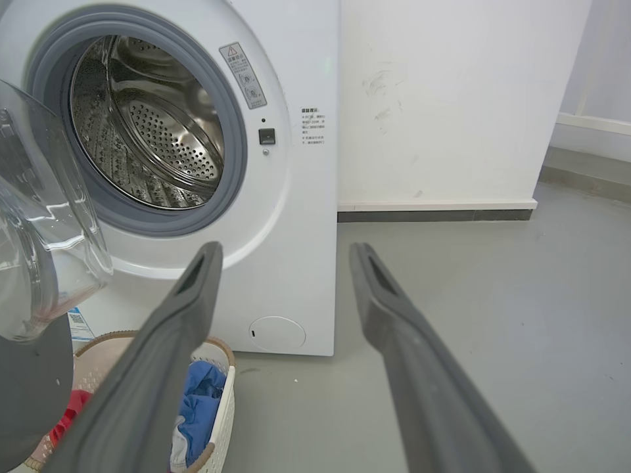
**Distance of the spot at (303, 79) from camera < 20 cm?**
no

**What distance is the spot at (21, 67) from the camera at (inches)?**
15.9 in

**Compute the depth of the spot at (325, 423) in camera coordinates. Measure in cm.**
59.7 cm

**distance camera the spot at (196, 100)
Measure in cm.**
77.7 cm

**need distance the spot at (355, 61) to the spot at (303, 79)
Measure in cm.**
61.7 cm

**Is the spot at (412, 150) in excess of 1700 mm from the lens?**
no

